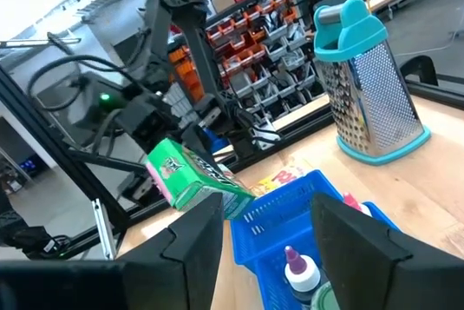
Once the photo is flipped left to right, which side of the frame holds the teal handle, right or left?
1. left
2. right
1
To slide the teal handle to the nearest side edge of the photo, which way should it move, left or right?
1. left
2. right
2
